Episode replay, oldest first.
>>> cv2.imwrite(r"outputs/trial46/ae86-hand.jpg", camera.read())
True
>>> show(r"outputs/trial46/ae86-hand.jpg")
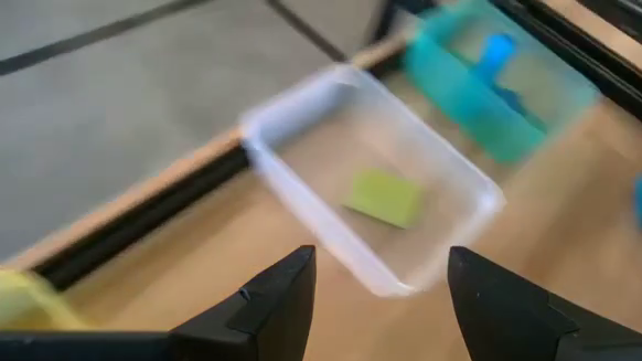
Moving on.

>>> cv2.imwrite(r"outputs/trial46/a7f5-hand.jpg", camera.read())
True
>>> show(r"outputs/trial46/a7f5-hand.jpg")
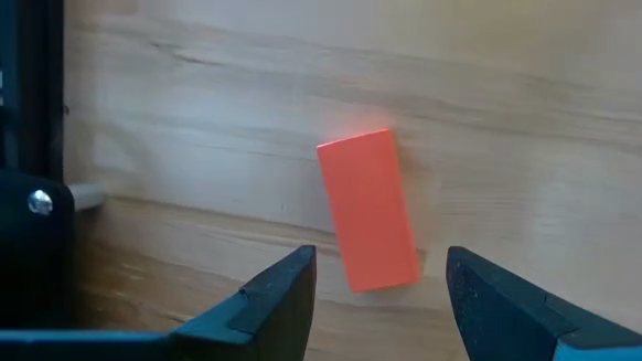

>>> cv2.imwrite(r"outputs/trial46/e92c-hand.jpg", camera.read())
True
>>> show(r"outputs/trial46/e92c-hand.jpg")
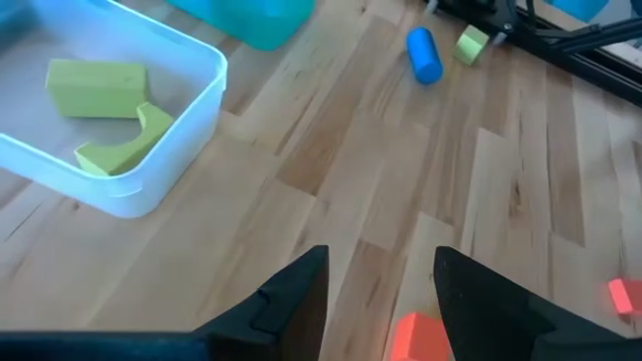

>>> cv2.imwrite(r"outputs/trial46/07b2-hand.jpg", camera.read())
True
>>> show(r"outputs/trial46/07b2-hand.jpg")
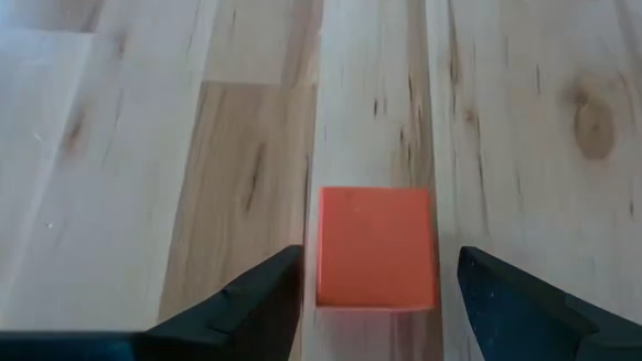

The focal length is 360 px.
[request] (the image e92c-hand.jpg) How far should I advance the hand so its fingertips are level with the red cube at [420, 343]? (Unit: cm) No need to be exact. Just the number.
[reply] 9
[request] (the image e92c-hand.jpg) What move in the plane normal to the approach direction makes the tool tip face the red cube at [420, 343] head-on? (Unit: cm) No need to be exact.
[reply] right 3, down 11
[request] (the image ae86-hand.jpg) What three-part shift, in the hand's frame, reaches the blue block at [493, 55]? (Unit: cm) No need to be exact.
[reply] right 14, up 7, forward 34
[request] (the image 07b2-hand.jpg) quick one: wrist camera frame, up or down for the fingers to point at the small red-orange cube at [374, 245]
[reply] up
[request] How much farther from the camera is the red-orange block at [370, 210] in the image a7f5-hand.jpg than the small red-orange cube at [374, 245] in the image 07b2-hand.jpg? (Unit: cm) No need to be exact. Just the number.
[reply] 5
